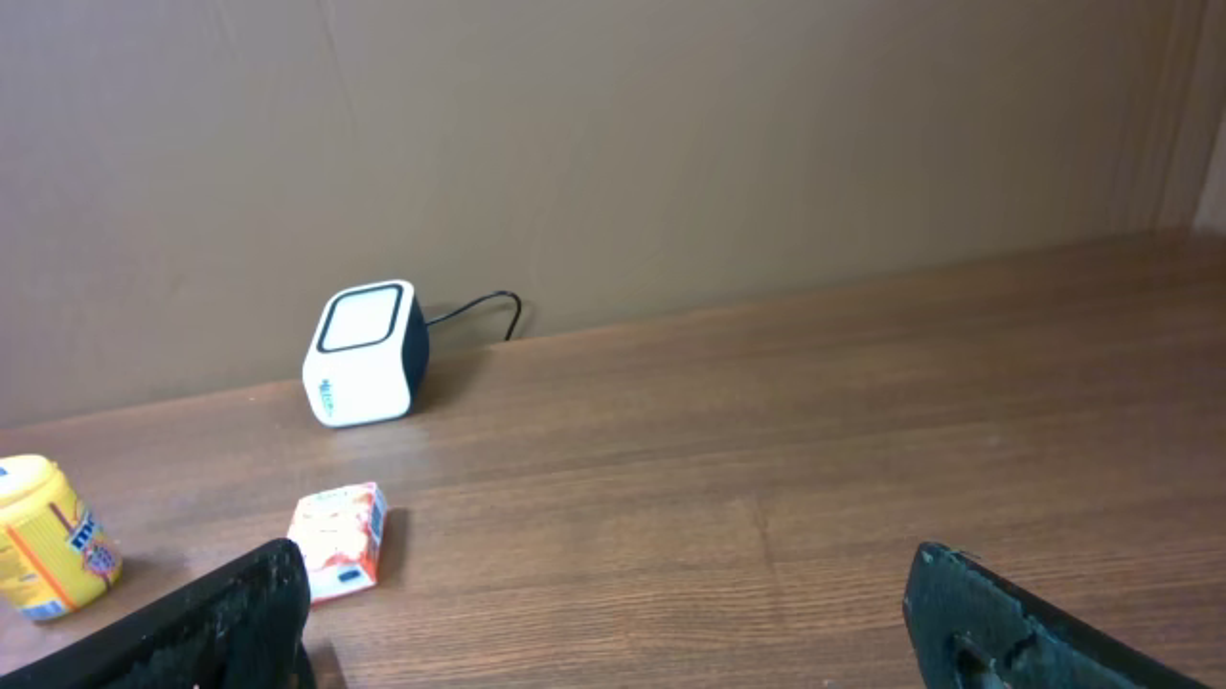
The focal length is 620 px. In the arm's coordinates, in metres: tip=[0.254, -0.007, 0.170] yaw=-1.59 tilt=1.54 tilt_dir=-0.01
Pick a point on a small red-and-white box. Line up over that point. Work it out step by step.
Small red-and-white box: at (338, 515)
Where the gripper would land: below the image
Gap right in the image ≈ -0.197 m
Gap up in the image ≈ 0.223 m
Image right, in the arm's axes = (cos(yaw), sin(yaw)) = (cos(-1.59), sin(-1.59)) = (-0.019, -1.000)
Image up, in the arm's axes = (-sin(yaw), cos(yaw)) = (1.000, -0.019)
Move = gap right × image right + gap up × image up = -0.197 × (-0.019, -1.000) + 0.223 × (1.000, -0.019) = (0.227, 0.193) m
Target = tip + move = (0.254, -0.007) + (0.227, 0.193) = (0.481, 0.186) m
Length of the move = √(0.227² + 0.193²) = 0.298 m
Lined up before the move (within 0.02 m)? 0.298 ≥ 0.02, so no
